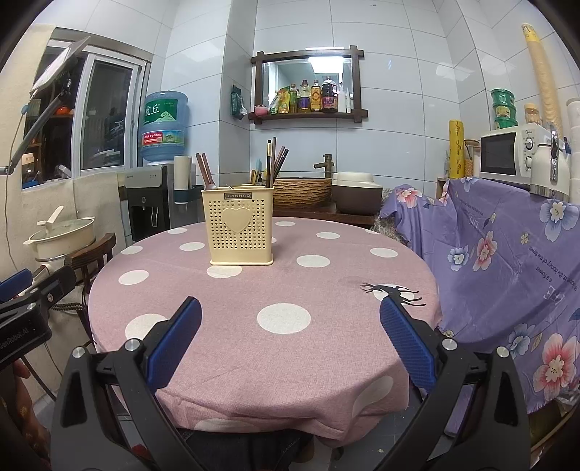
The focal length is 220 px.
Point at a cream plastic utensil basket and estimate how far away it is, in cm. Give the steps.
Pixel: (238, 213)
Endpoints: (206, 225), (272, 225)
Span in pixels = 272 − 206 = 66 px
Actual span ≈ 13.3 cm
Depth = focal length × actual span / span in pixels = 220 × 13.3 / 66 = 44.3 cm
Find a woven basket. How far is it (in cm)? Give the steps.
Pixel: (290, 192)
Endpoints: (302, 178), (302, 206)
Span in pixels = 206 − 178 = 28 px
Actual span ≈ 13.7 cm
Depth = focal length × actual span / span in pixels = 220 × 13.7 / 28 = 107.6 cm
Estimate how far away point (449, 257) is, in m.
0.825
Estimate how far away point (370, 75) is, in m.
1.121
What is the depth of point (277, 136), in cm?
139.0
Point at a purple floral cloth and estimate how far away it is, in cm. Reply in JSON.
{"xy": [470, 231], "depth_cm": 76.1}
